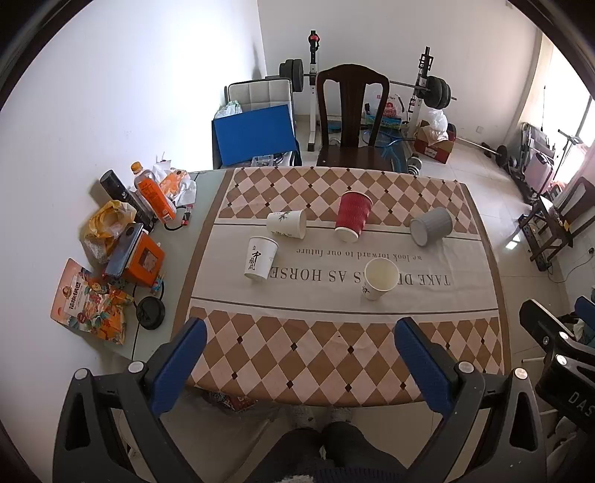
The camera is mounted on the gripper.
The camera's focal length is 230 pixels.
### Distance from camera to the surface at (459, 103) minus distance to the surface at (361, 101): what is it?
About 59cm.

### Verify: the surface at (354, 189) has smaller depth from the camera than the surface at (325, 311). True or false?
False.

### How far away does the surface at (328, 377) sit from the point where this was shot?
About 42cm.

